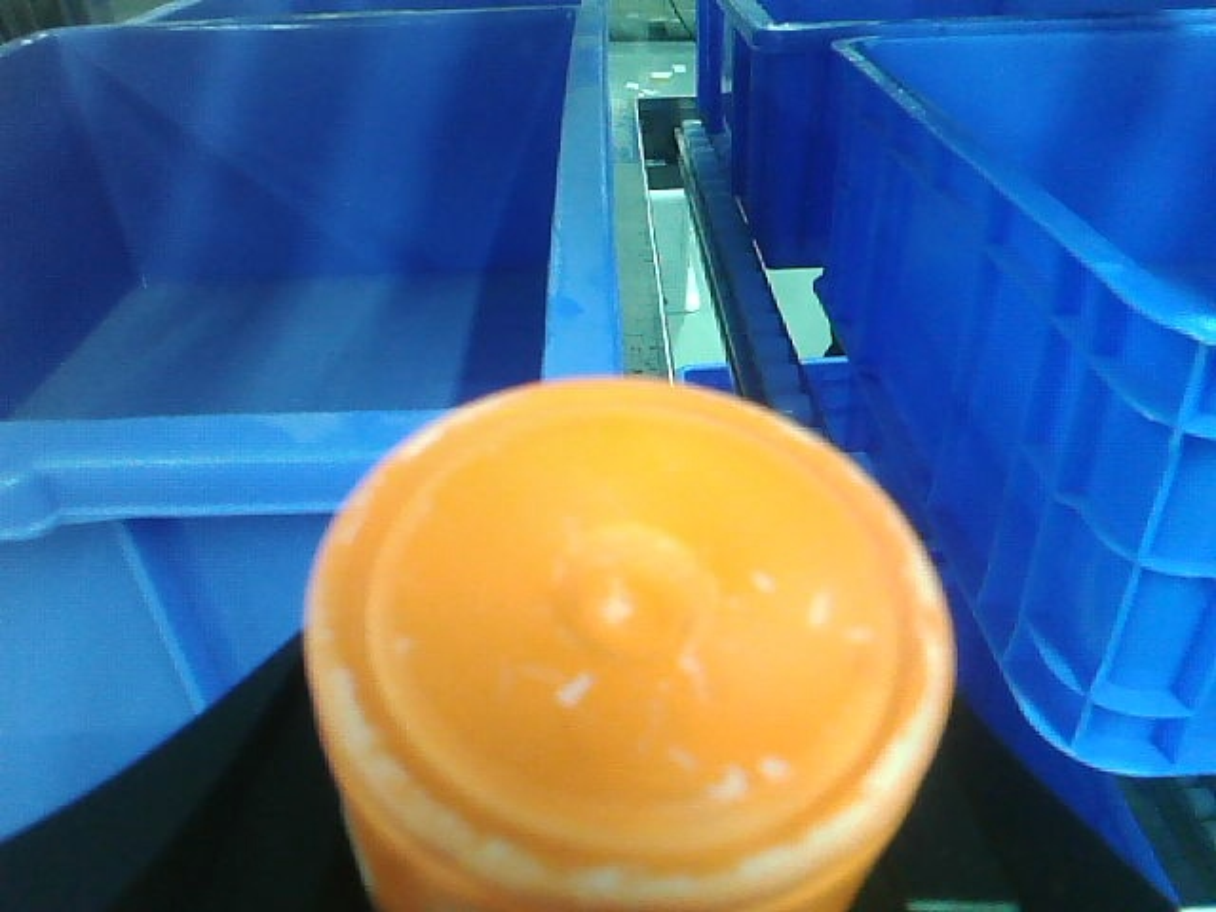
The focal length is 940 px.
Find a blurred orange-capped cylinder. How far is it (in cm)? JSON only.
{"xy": [627, 608], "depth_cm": 7.5}
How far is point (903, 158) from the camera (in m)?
0.436
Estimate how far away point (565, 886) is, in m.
0.064
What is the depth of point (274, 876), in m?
0.077
